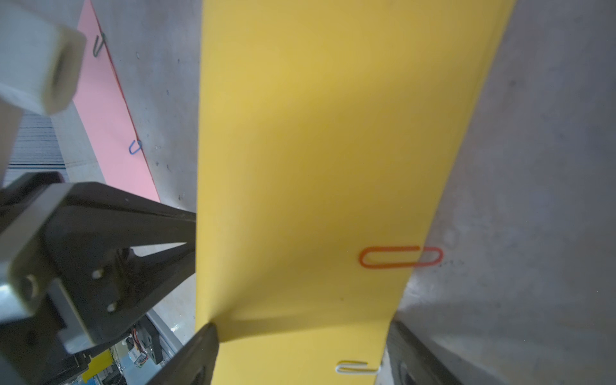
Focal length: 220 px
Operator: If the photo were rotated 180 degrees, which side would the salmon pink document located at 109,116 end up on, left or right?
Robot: right
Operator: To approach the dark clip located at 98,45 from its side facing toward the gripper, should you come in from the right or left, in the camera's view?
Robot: right
